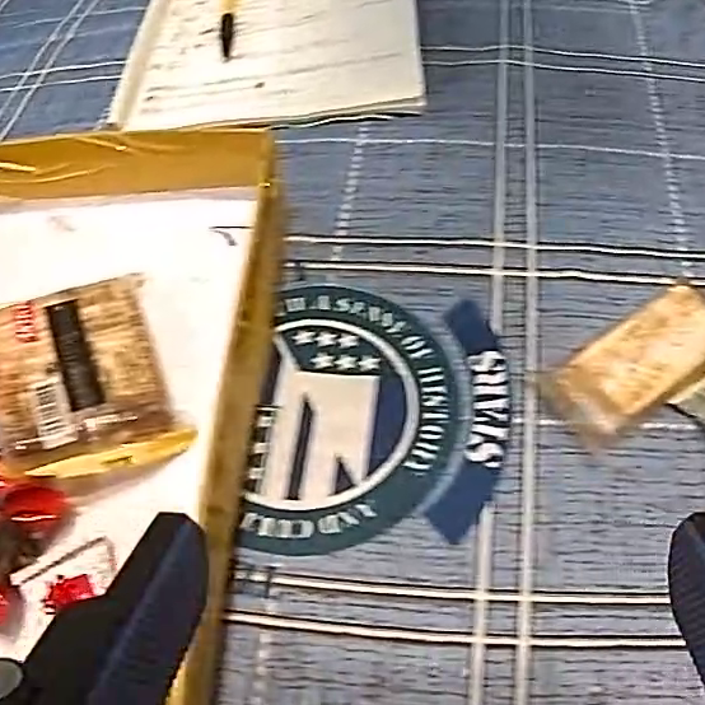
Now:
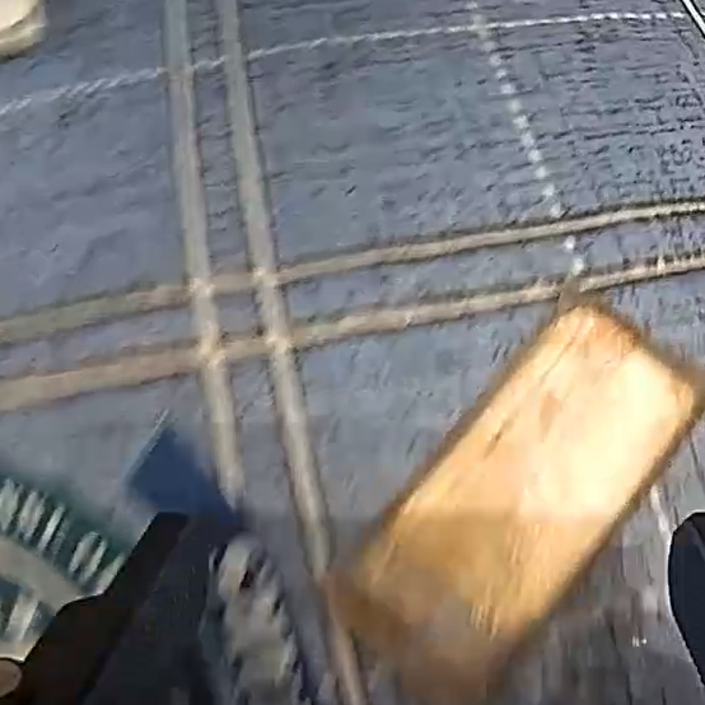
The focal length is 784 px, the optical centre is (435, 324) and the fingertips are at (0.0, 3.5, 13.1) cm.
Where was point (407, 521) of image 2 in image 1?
[581, 357]
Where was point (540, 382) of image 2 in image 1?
[656, 312]
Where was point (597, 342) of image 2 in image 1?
[688, 300]
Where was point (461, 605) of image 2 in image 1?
[600, 393]
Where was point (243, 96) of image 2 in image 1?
[533, 164]
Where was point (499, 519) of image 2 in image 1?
[627, 365]
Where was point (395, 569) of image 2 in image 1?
[571, 375]
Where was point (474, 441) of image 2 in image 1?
[620, 332]
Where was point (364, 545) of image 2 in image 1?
[558, 363]
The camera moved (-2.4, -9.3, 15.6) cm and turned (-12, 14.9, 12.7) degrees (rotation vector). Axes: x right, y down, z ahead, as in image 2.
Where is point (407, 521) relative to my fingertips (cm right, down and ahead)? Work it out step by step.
Match in image 1: (581, 357)
Lens distortion: small
Corrected for the turn = (581, 357) rotated by (12, -14.9, -12.7) degrees = (362, 182)
Shift in y = 182 − 521 = -339 px
Pixels from centre = 182 − 324 = -142 px
Depth = (focal length × move down − pixels from centre × move ahead) / shift = (784 × (-9.3) − (-142) × 15.6) / (-339) = (-7291.2 − (-2215.2)) / (-339) = -5076 / (-339) = 15.0 cm
Right of the camera = (x − centre x) × depth / focal length = (407 − 435) × 15.0 / 784 = -0.5 cm
Down from the camera = (y − centre y) × depth / focal length = (521 − 324) × 15.0 / 784 = 3.8 cm
Offset = (right, down, depth) − fingertips = (-0.5, 3.8, 15.0) − (0.0, 3.5, 13.1) = (-0.5, 0.3, 1.9) cm
Would closing now pinch that exact spot? no
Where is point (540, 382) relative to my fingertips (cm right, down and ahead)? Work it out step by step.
Match in image 1: (656, 312)
Lens distortion: small
Corrected for the turn = (656, 312) rotated by (12, -14.9, -12.7) degrees = (425, 123)
Shift in y = 123 − 382 = -259 px
Pixels from centre = 123 − 324 = -201 px
Depth = (focal length × move down − pixels from centre × move ahead) / shift = (784 × (-9.3) − (-201) × 15.6) / (-259) = (-7291.2 − (-3135.6)) / (-259) = -4155.6 / (-259) = 16.0 cm
Right of the camera = (x − centre x) × depth / focal length = (540 − 435) × 16.0 / 784 = 2.1 cm
Down from the camera = (y − centre y) × depth / focal length = (382 − 324) × 16.0 / 784 = 1.2 cm
Offset = (right, down, depth) − fingertips = (2.1, 1.2, 16.0) − (0.0, 3.5, 13.1) = (2.1, -2.3, 2.9) cm
Would closing now pinch that exact spot? no
